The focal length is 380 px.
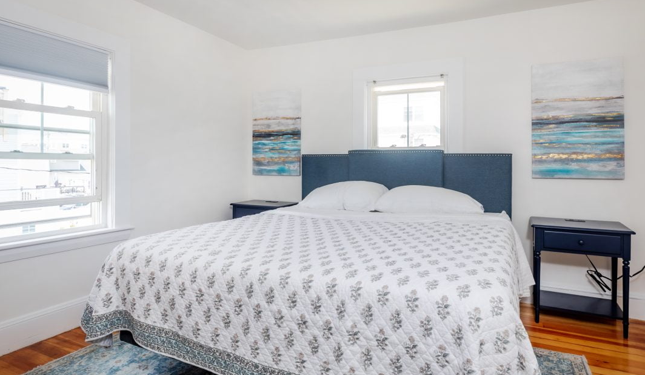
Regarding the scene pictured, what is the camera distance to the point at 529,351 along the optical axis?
1085 mm

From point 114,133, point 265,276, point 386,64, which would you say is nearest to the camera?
point 265,276

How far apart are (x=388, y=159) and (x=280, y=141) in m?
1.32

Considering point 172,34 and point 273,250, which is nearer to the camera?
point 273,250

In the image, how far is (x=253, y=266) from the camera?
1.53 metres

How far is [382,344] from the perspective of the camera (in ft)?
3.97

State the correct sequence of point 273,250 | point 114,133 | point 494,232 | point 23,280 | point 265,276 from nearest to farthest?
1. point 265,276
2. point 273,250
3. point 494,232
4. point 23,280
5. point 114,133

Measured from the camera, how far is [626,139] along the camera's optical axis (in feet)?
9.02

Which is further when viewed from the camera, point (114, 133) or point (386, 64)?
point (386, 64)

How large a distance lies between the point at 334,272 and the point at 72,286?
2.28m

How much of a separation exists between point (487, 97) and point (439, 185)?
859 millimetres

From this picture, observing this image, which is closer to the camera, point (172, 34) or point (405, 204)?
point (405, 204)

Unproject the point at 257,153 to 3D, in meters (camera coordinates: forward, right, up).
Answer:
(4.29, -0.73, 0.38)

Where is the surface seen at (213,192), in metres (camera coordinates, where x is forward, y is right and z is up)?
(3.89, -1.11, -0.05)

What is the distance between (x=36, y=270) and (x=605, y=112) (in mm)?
4161

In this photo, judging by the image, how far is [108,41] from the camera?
2.85 m

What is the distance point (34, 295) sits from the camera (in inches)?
98.9

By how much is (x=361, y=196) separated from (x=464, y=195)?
81 centimetres

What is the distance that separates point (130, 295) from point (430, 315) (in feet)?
4.63

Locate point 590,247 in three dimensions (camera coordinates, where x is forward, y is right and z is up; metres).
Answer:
(2.46, 1.80, -0.41)

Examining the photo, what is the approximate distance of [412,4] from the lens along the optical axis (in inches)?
117

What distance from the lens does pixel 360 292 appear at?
1.28 m

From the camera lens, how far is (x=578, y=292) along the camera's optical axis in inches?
114
